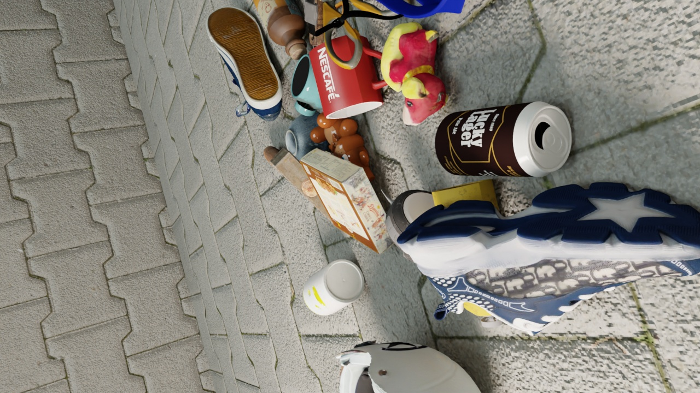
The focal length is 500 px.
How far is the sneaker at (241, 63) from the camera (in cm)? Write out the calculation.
Edges: (226, 7), (266, 120)
Actual span across the line of sight ≈ 25.8 cm
Span in pixels = sqrt((266 - 226)^2 + (120 - 7)^2) = 120 px
Depth = focal length * actual span / span in pixels = 500 * 25.8 / 120 = 107.5 cm
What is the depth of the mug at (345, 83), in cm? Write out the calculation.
Edges: (338, 36), (359, 114)
Actual span across the line of sight ≈ 11.5 cm
Span in pixels = sqrt((359 - 338)^2 + (114 - 36)^2) = 81 px
Depth = focal length * actual span / span in pixels = 500 * 11.5 / 81 = 71.0 cm
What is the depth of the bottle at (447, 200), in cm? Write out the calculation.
Edges: (460, 184), (496, 327)
Actual span across the line of sight ≈ 17.0 cm
Span in pixels = sqrt((496 - 460)^2 + (327 - 184)^2) = 147 px
Depth = focal length * actual span / span in pixels = 500 * 17.0 / 147 = 57.8 cm
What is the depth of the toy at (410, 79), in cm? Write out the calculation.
Edges: (404, 23), (418, 124)
Actual span across the line of sight ≈ 12.6 cm
Span in pixels = sqrt((418 - 404)^2 + (124 - 23)^2) = 102 px
Depth = focal length * actual span / span in pixels = 500 * 12.6 / 102 = 61.8 cm
